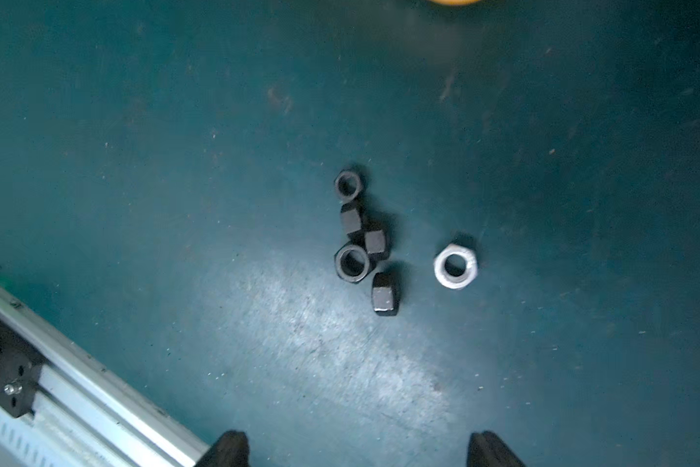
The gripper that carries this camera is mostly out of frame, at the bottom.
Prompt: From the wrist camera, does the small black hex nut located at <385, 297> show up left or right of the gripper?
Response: right

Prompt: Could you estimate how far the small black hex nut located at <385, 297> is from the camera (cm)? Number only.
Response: 20.5

